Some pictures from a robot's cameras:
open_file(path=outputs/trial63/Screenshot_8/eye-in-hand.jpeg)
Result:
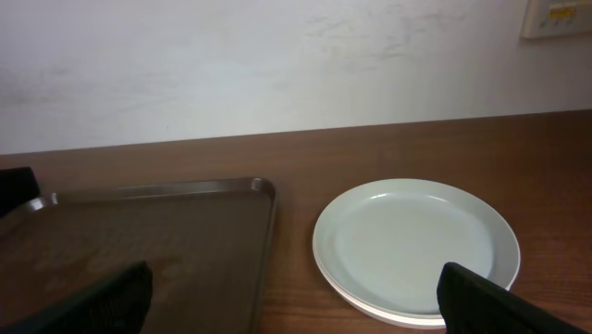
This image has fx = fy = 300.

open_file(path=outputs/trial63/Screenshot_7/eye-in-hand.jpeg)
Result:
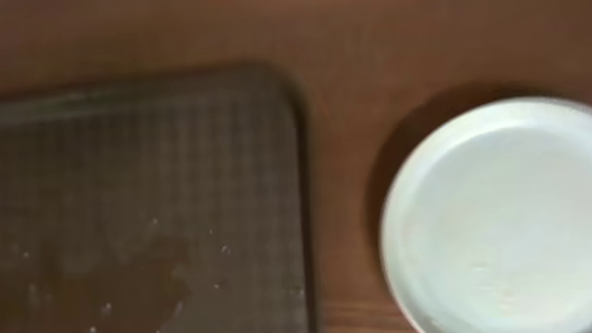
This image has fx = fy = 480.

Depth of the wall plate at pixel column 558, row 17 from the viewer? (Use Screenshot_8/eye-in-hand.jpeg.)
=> roughly 47.9 cm
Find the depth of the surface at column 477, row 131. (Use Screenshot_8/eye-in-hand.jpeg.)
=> roughly 53.6 cm
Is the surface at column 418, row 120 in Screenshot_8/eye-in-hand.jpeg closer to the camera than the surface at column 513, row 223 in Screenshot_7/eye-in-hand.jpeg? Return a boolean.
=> false
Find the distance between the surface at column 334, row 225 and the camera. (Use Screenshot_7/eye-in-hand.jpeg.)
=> roughly 36.7 cm
